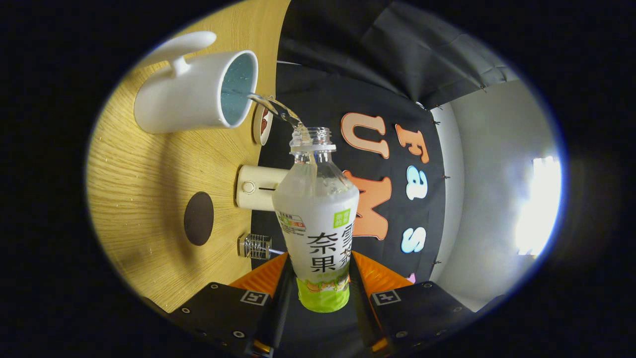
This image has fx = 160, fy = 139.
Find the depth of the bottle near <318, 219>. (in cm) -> Roughly 8.4 cm
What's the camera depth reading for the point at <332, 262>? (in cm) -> Roughly 9.9 cm
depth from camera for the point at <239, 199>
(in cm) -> Roughly 38.5 cm
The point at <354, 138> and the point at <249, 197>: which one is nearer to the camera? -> The point at <249, 197>
